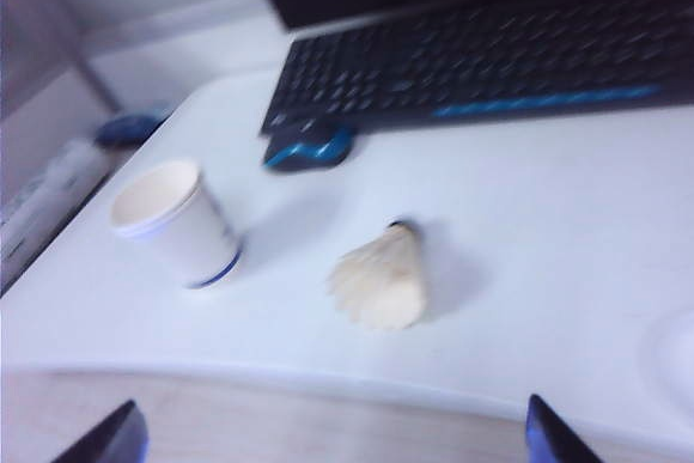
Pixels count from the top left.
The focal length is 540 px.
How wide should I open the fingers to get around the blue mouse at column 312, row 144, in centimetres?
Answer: about 4.4 cm
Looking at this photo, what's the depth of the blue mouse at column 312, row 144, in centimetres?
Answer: about 50.5 cm
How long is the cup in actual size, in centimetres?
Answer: about 9.8 cm
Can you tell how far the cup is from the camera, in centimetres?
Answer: about 37.7 cm
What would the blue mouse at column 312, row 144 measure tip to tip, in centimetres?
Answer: about 8.7 cm
